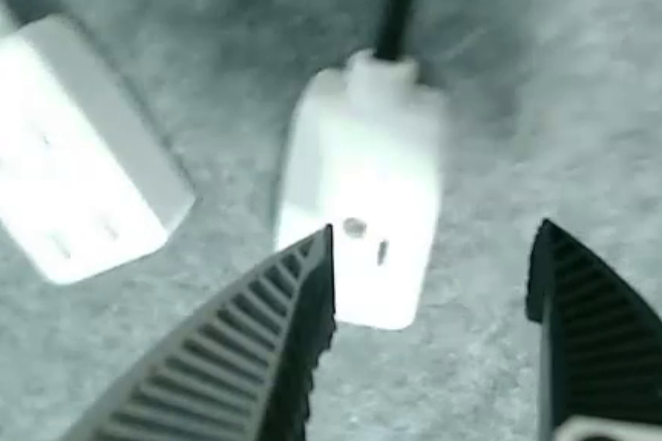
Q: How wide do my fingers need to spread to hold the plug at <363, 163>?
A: Approximately 3.2 cm.
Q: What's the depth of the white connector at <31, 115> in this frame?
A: Approximately 13.3 cm.
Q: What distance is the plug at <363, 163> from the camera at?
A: Approximately 12.8 cm.
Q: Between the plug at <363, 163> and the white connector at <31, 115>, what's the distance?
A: Approximately 6.5 cm.
